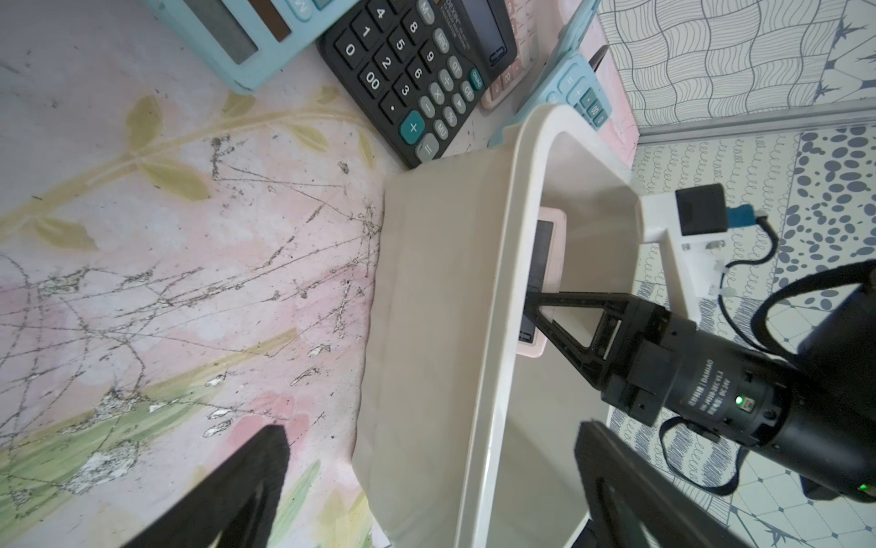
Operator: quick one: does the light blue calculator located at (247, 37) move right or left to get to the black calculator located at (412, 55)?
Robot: right
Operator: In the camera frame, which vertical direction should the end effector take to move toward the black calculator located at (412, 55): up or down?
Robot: up
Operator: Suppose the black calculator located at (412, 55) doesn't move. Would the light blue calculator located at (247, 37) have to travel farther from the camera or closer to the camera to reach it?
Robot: farther
